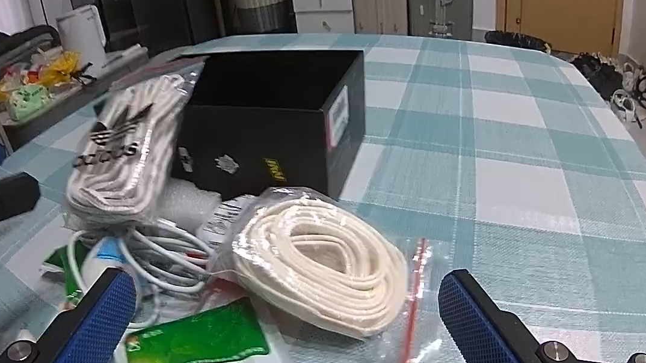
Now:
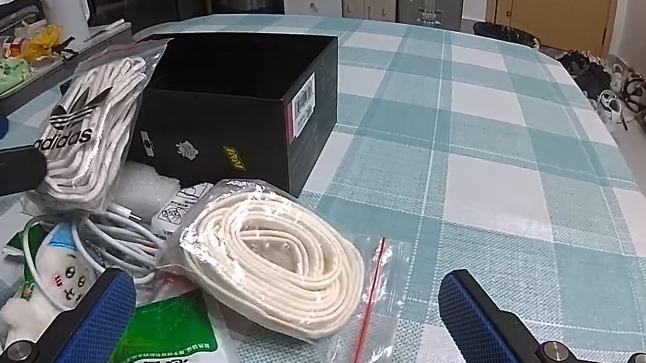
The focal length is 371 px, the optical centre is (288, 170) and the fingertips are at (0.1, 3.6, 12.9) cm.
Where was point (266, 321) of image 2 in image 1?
[320, 321]
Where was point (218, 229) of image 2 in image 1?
[269, 235]
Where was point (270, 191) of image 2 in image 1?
[316, 197]
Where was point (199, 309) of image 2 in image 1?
[249, 315]
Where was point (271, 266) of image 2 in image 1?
[321, 267]
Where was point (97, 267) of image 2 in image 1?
[149, 277]
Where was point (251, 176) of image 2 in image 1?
[296, 185]
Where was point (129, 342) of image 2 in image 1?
[182, 350]
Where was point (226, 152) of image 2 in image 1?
[267, 164]
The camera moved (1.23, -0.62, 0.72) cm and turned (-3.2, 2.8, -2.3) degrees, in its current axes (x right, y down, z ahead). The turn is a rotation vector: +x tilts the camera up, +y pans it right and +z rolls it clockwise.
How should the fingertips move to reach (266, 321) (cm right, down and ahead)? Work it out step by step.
In image 1: (320, 321)
Lens distortion: too large to triangulate
Depth ≈ 13.8 cm
Right of the camera ≈ -0.9 cm
Down from the camera ≈ 6.0 cm
Offset = (right, down, depth) − fingertips = (-0.9, 6.0, 13.8) − (0.1, 3.6, 12.9) = (-1.0, 2.4, 0.9) cm
Would the fingertips close on that exact spot? no
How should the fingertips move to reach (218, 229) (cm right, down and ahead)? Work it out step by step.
In image 1: (269, 235)
Lens distortion: small
Without the rotation = (269, 235) rotated by (3.2, -2.8, 2.3) degrees = (249, 213)
Shift in x = 249 − 218 = 31 px
Pixels from centre = 249 − 288 = -39 px
Depth = (focal length × move right − pixels from centre × move ahead) / shift = (371 × 1.23 − (-39) × 0.72) / 31 = (456.33 − (-28.08)) / 31 = 484.41 / 31 = 15.6 cm
Right of the camera = (x − centre x) × depth / focal length = (218 − 288) × 15.6 / 371 = -2.9 cm
Down from the camera = (y − centre y) × depth / focal length = (229 − 170) × 15.6 / 371 = 2.5 cm
Offset = (right, down, depth) − fingertips = (-2.9, 2.5, 15.6) − (0.1, 3.6, 12.9) = (-3.0, -1.1, 2.7) cm
Would the fingertips close on that exact spot? no
